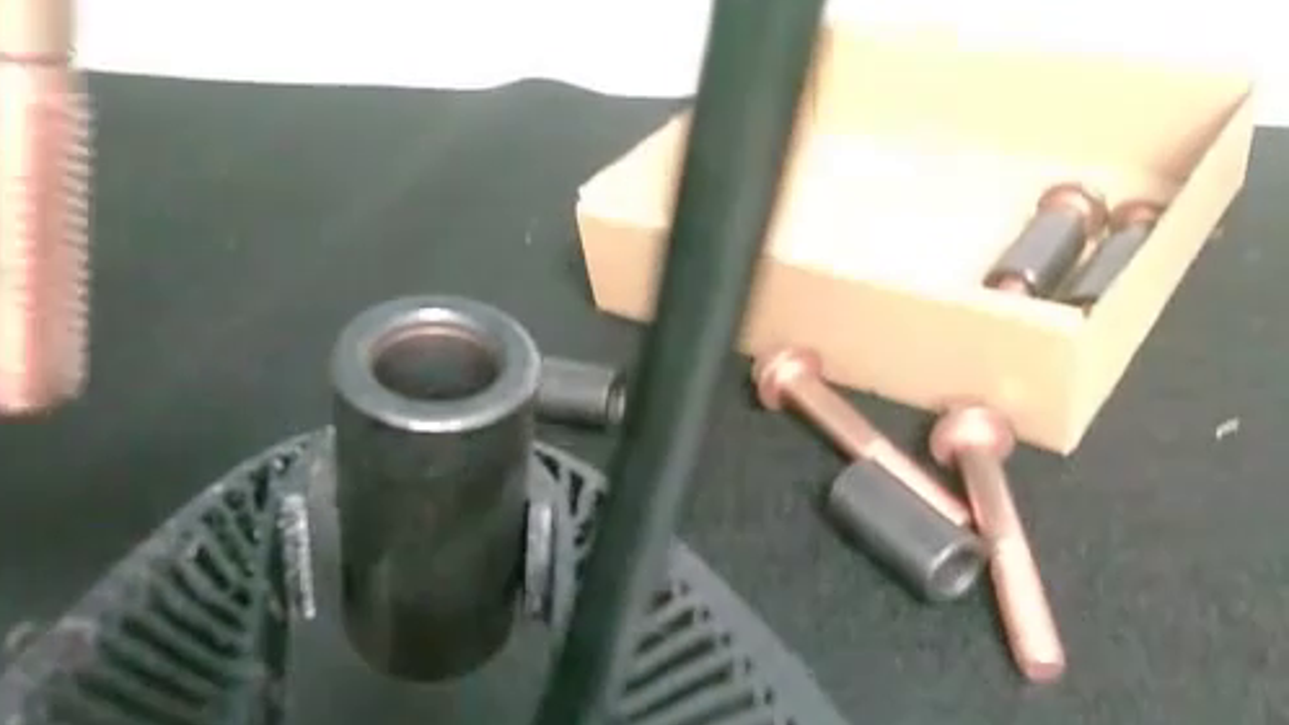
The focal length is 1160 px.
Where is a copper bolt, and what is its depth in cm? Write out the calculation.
Position in the image: (969, 436)
Opposite edges: (958, 408), (1062, 671)
Span in the image = √((1062 - 958)² + (671 - 408)²) = 283 px
True span ≈ 6.6 cm
Depth = focal length × true span / span in the image = 1160 × 6.6 / 283 = 27.1 cm
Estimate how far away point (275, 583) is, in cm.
10.7
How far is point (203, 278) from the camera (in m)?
0.453
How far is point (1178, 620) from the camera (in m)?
0.251
